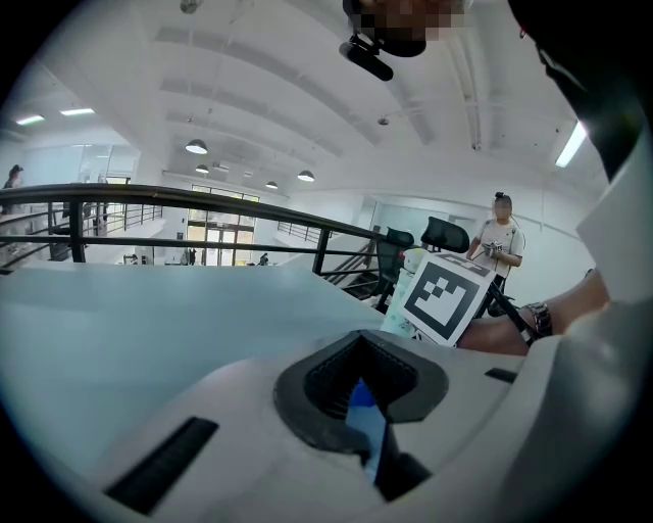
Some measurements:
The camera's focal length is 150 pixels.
Could you estimate how far the spot at <202, 270> is from the camera?
=> 0.46 metres
How far is it from the spot at <251, 168> over to the spot at <348, 229>?
=> 5.95 metres
How far does the camera sit from the spot at <348, 229>?
=> 1.20 metres
Find the difference in distance from the camera, the spot at <192, 187> versus the spot at <199, 270>.
=> 4.06 metres
